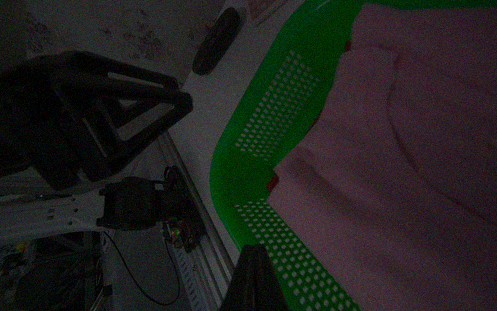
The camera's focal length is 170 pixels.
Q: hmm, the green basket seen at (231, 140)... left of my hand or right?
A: left
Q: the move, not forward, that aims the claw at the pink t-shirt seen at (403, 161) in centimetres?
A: right 12 cm, up 2 cm
